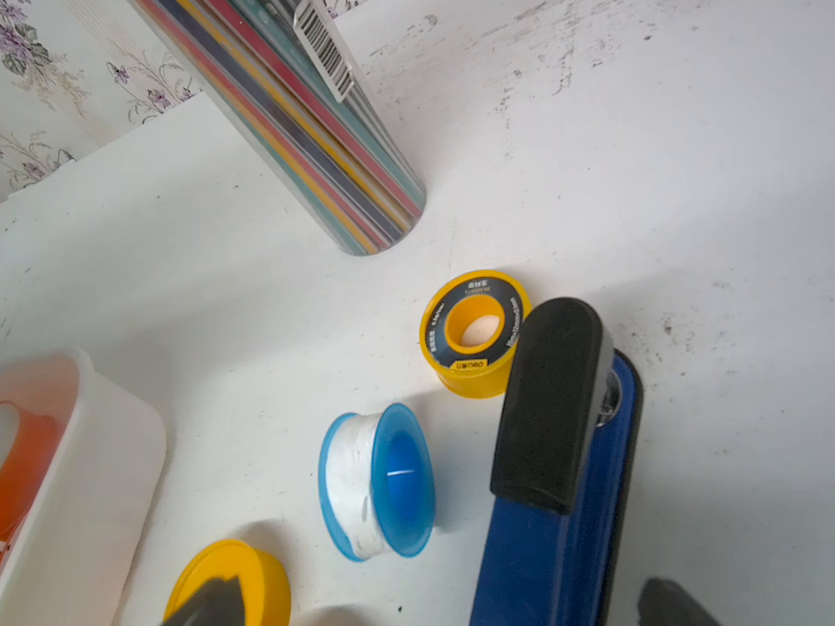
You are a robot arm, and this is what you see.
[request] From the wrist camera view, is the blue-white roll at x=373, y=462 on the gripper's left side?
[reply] Yep
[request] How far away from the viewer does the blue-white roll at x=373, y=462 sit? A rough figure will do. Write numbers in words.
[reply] Seventeen centimetres
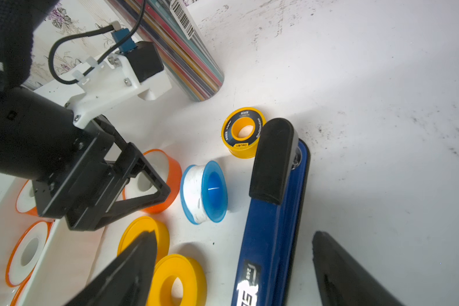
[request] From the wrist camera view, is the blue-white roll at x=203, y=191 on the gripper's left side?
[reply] Yep
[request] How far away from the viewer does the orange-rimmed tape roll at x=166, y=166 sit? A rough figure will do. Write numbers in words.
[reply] Twenty-three centimetres
